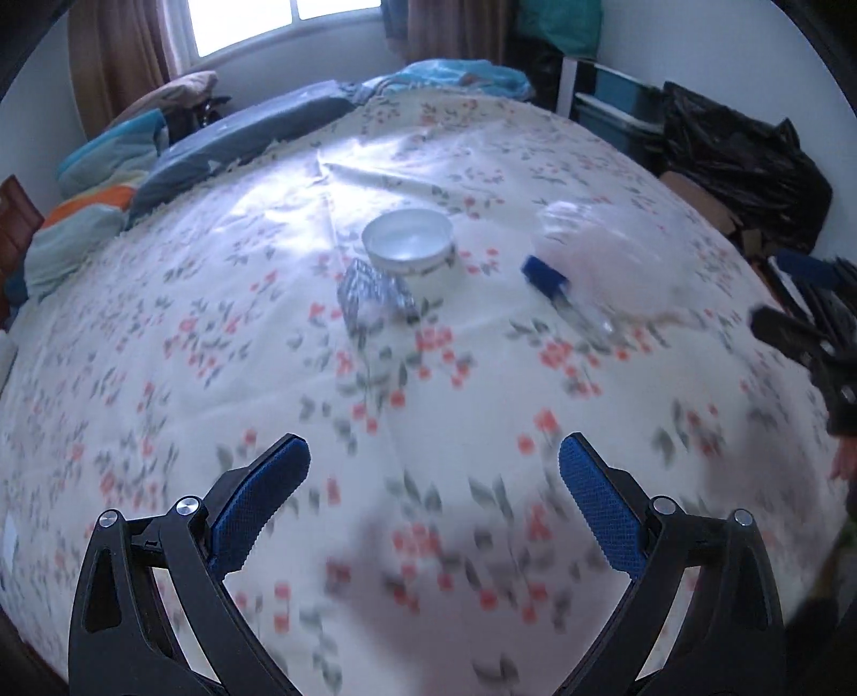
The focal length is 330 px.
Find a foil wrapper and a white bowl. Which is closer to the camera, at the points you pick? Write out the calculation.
Foil wrapper: at (367, 288), depth: about 28.5 cm
White bowl: at (412, 240), depth: about 31.8 cm
Depths: 28.5 < 31.8
Answer: foil wrapper
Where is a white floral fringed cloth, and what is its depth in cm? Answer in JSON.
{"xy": [433, 559], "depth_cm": 15.9}
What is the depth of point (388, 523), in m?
0.17
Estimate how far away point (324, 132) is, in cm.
55.2
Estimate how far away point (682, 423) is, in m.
0.18
